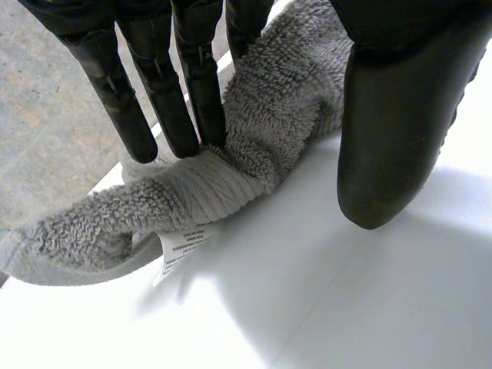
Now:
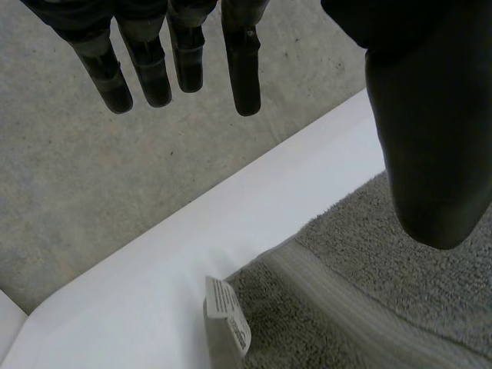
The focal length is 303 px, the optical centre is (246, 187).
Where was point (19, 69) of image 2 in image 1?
out of view
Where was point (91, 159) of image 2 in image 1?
[12, 118]
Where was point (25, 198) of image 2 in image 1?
out of view
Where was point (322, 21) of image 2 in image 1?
out of view
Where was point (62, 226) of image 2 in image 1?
[5, 195]
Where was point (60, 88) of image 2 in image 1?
out of view
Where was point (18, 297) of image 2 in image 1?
out of view
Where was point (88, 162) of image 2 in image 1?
[10, 122]
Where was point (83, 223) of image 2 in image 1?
[27, 187]
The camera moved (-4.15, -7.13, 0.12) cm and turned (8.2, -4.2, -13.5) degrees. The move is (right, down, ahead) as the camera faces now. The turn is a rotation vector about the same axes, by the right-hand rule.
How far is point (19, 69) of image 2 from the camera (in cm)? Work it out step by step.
Same point in image 1: out of view, so can't triangulate
Estimated depth ≈ 45.9 cm
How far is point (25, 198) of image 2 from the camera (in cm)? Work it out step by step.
Same point in image 1: out of view, so can't triangulate
Estimated depth ≈ 49.0 cm
